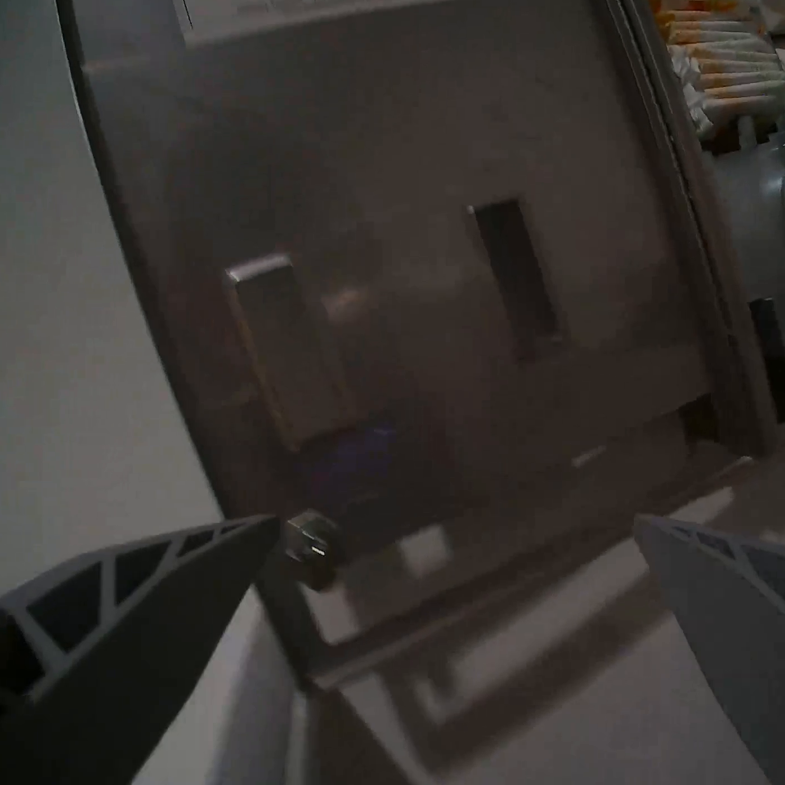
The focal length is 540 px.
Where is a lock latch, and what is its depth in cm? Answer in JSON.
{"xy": [311, 547], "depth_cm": 25.7}
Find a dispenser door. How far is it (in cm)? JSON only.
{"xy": [395, 127], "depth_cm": 27.1}
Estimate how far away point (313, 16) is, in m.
0.26
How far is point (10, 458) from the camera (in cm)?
48.4
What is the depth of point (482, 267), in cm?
28.6
